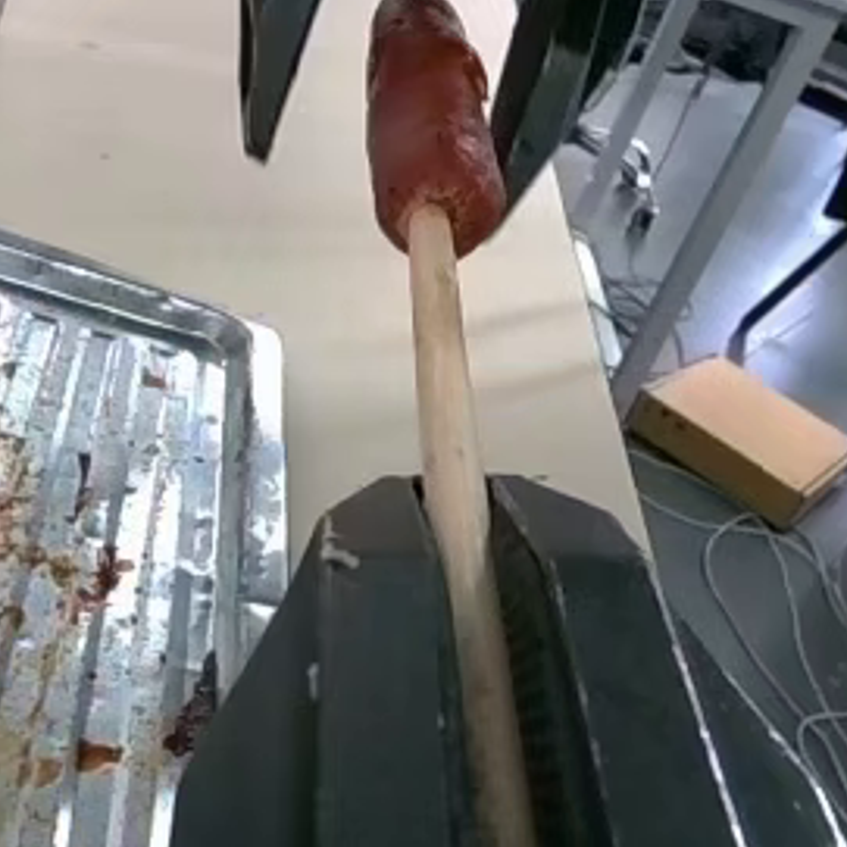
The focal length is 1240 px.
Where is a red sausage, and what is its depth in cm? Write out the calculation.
Pixel: (429, 79)
Endpoints: (369, 128), (481, 115)
Apparent size = √((481 - 369)² + (128 - 115)²) = 113 px
Actual size ≈ 1.4 cm
Distance = focal length × actual size / apparent size = 1240 × 1.4 / 113 = 15.4 cm
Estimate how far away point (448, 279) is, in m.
0.129
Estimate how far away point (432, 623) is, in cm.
7.2
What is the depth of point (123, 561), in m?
0.218
